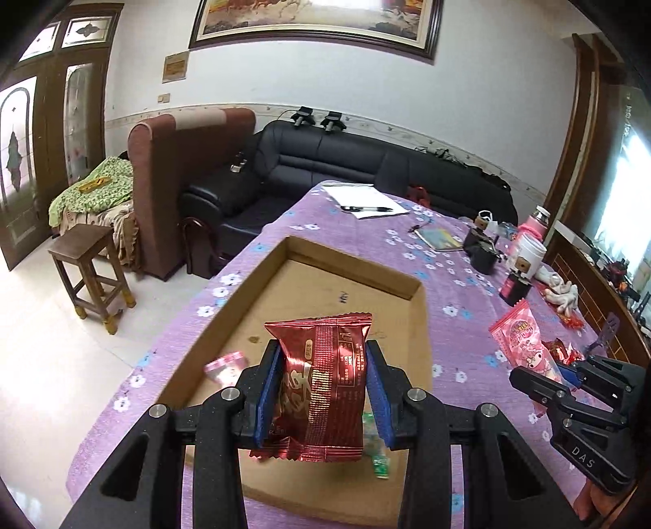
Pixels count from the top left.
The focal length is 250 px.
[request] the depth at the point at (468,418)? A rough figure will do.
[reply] Somewhere near 6 cm.
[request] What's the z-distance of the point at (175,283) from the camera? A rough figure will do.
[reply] The camera is 129 cm from the point at (175,283).
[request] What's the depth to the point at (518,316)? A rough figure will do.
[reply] The point at (518,316) sits about 15 cm away.
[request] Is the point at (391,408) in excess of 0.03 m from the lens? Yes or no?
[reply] yes
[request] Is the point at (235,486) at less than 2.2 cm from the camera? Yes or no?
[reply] no
